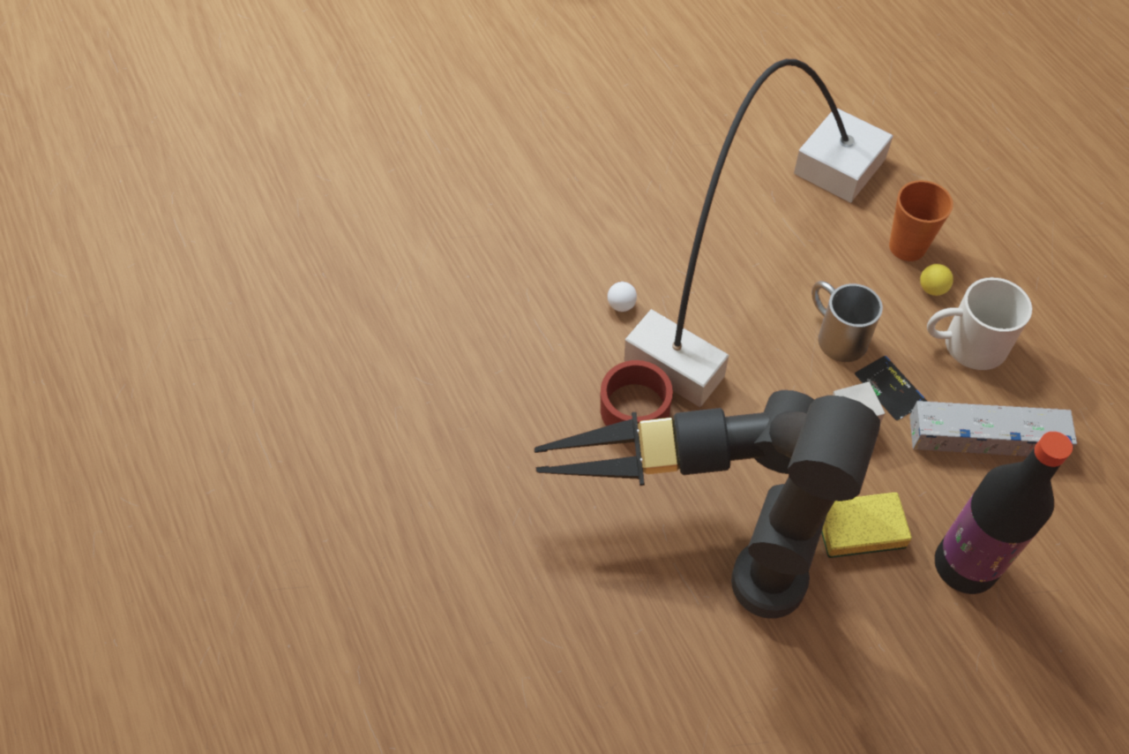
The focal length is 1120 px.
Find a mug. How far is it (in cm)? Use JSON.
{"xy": [993, 312], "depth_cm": 149.6}
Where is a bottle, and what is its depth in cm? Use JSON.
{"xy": [1001, 518], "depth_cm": 116.3}
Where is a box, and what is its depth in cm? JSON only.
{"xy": [985, 427], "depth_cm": 139.0}
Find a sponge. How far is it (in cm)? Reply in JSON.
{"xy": [865, 526], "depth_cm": 133.5}
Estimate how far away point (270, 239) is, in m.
1.617
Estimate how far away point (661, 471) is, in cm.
129.1
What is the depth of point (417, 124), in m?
1.730
